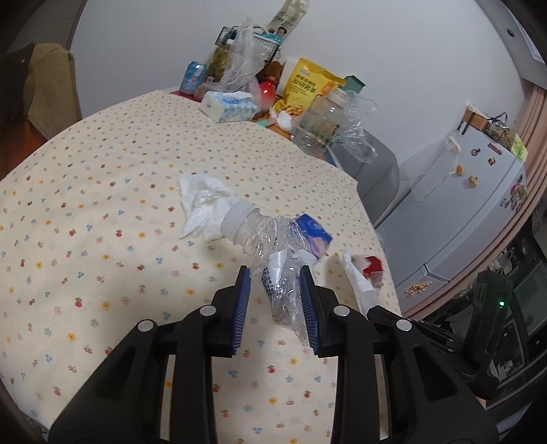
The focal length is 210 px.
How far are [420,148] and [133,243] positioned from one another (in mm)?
1423

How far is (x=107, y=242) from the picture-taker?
0.16 m

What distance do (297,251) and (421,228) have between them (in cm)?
124.5

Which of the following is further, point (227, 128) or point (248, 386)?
point (227, 128)

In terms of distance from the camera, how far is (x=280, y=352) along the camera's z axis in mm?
173

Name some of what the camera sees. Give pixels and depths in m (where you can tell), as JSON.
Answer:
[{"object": "tissue box", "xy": [228, 106], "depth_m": 0.451}, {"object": "fridge", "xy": [471, 205]}, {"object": "yellow snack bag", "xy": [308, 86], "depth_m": 0.688}, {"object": "flowered tablecloth", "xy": [102, 191], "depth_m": 0.189}, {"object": "crumpled tissue", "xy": [205, 205], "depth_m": 0.224}, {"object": "crushed clear plastic bottle", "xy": [263, 232]}]

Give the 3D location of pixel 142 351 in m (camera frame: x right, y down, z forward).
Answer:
(-0.043, 0.044, 0.049)

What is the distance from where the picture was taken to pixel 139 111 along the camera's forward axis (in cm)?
34.9

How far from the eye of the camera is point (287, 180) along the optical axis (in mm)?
424

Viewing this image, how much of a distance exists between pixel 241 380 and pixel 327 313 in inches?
4.86

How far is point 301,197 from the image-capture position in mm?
400

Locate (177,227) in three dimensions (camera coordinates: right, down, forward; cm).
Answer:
(-10.6, 1.0, 21.8)

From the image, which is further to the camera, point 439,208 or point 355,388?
point 439,208

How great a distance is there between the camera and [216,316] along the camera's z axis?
0.240ft

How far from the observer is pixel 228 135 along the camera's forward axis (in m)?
0.45

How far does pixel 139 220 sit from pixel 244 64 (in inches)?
24.38

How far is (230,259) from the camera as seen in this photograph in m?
0.22

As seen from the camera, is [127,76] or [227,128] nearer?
[227,128]
